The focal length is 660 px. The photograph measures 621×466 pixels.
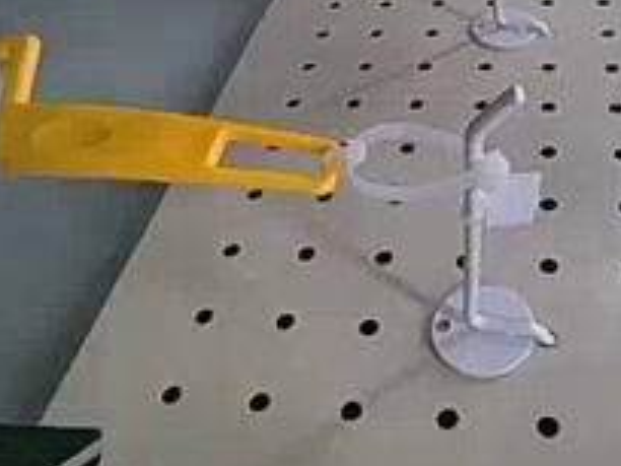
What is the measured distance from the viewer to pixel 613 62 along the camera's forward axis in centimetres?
28.2

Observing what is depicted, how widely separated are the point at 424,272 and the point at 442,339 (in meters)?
0.03

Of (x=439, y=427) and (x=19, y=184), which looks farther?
(x=19, y=184)

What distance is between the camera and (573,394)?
18.8 cm

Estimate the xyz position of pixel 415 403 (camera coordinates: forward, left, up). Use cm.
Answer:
(19.8, -3.2, -5.1)

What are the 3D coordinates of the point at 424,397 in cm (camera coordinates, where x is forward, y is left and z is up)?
(19.8, -3.5, -4.9)

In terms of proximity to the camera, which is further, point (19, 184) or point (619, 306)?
point (19, 184)

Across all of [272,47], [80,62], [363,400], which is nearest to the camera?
[363,400]

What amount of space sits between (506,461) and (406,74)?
18.6cm

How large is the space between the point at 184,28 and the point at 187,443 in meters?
0.29

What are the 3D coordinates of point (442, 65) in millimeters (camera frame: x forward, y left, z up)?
(304, -63, 80)

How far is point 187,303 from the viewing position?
0.24 m

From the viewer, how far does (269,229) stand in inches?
10.12

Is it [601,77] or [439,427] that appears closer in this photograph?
[439,427]

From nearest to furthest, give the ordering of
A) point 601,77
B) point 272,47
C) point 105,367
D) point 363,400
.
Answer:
point 363,400, point 105,367, point 601,77, point 272,47

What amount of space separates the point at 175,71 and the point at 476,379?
0.27m

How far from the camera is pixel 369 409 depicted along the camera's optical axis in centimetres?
20.0

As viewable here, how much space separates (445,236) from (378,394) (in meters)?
0.07

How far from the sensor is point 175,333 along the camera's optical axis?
0.772 feet

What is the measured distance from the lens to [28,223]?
33.1 cm

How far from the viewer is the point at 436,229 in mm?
239

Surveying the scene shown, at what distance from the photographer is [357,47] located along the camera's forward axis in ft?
1.07

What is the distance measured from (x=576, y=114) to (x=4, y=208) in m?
0.27
